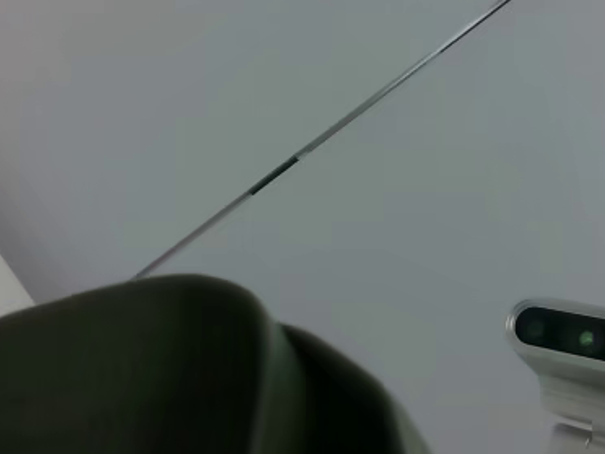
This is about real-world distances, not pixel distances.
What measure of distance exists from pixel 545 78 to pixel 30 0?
377mm

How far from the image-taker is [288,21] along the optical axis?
0.706 m

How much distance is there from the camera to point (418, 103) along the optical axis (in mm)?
696

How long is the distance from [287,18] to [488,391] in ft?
0.977

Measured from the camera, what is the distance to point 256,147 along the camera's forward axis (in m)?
0.710

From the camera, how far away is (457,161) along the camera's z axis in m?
0.694

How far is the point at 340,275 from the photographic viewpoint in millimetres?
704

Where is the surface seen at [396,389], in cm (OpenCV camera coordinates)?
(6.5, 11.4, 70.1)

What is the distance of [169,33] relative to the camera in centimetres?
71.6

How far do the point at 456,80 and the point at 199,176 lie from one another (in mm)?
195

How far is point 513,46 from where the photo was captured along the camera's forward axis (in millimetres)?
689

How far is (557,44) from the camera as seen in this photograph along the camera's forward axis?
686mm

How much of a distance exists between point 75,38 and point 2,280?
19.1cm

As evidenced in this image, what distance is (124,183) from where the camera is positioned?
2.367 ft

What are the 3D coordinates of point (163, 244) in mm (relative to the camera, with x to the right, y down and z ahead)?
(-101, 13, 719)

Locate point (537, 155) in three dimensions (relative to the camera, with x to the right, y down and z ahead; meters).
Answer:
(0.161, -0.049, 0.688)

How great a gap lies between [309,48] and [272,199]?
0.111m

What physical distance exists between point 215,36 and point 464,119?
0.187 metres
